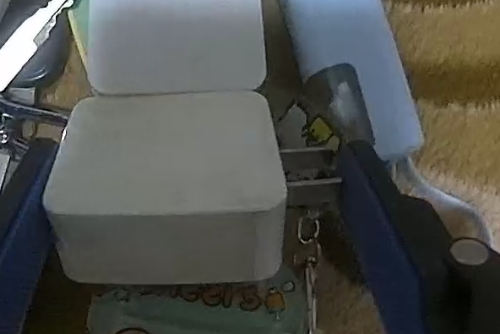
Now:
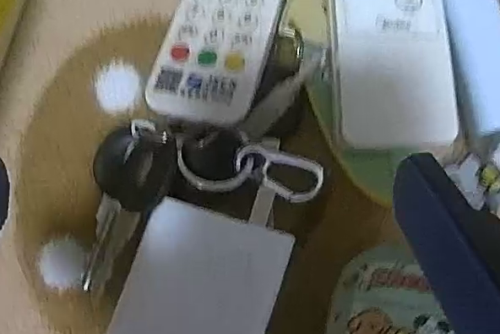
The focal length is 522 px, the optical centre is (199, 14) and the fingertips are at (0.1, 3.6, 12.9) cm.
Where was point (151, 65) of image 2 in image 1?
out of view
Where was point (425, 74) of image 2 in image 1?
out of view
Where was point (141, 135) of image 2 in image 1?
out of view
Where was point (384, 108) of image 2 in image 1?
[151, 40]
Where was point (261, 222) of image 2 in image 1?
out of view
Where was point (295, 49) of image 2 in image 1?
out of view
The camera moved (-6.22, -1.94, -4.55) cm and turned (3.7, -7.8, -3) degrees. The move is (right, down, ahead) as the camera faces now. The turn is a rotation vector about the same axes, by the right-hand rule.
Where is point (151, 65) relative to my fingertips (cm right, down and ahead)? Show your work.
Match in image 1: out of view, so can't triangulate
Depth by eye ≈ 21.8 cm
Right of the camera = (x - centre x) * depth / focal length = (151 - 199) * 21.8 / 522 = -2.0 cm
Down from the camera = (y - centre y) * depth / focal length = (65 - 14) * 21.8 / 522 = 2.1 cm
Offset = (right, down, depth) - fingertips = (-2.0, 2.1, 21.8) - (0.1, 3.6, 12.9) = (-2.1, -1.5, 8.9) cm
Between the fingers? no
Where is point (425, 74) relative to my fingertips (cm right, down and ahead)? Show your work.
Match in image 1: out of view, so can't triangulate
Depth by eye ≈ 18.8 cm
Right of the camera ≈ 8.8 cm
Down from the camera ≈ 2.3 cm
Offset = (right, down, depth) - fingertips = (8.8, 2.3, 18.8) - (0.1, 3.6, 12.9) = (8.7, -1.3, 5.9) cm
Between the fingers? no
